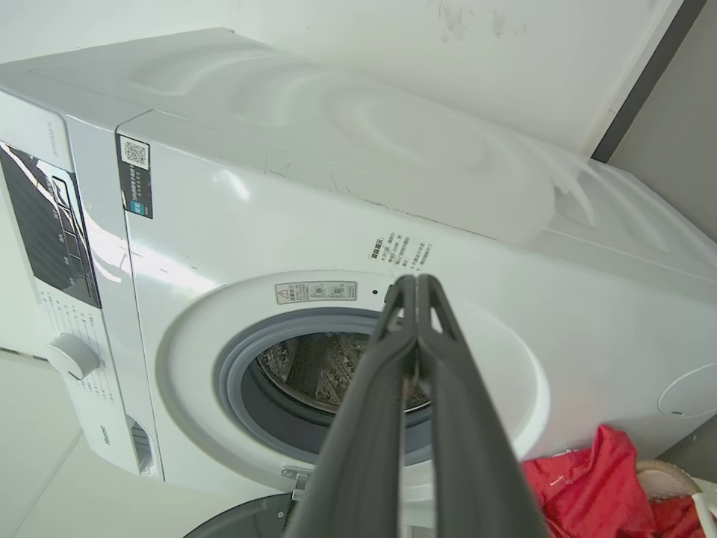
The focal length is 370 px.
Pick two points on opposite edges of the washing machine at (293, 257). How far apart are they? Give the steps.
Real size ≈ 91.2 cm
Opposite edges: (33, 285), (683, 216)
Size in pixels = √((683 − 33)² + (285 − 216)²) = 654 px
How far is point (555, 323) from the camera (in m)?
0.367
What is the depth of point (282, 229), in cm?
30.5
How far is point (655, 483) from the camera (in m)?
0.430
